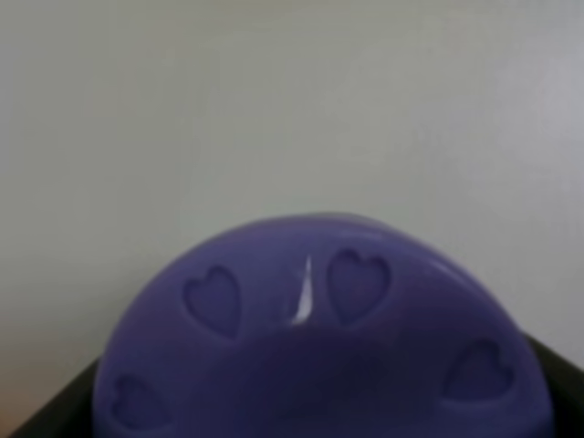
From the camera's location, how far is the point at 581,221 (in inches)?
6.06

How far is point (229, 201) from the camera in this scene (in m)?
0.164

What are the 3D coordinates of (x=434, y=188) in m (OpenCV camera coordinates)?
(0.041, -0.008, 0.159)

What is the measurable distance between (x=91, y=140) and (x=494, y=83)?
0.120 meters

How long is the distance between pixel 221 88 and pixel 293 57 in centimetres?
2.3

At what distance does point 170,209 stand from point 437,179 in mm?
79

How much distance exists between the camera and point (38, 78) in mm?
172

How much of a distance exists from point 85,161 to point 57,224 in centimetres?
2.1

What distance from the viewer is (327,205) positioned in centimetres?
16.1

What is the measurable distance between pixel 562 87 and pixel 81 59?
0.142 metres

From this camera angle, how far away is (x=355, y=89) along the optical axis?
164 mm

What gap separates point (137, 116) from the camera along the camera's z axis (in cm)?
16.9

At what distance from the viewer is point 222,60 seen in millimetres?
168

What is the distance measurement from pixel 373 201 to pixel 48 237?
0.097 metres

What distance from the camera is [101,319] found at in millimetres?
164

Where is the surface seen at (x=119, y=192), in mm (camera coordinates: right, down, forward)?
(-51, -7, 167)

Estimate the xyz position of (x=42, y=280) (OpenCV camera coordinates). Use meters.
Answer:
(-0.074, 0.019, 0.167)

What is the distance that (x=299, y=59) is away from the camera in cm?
16.6
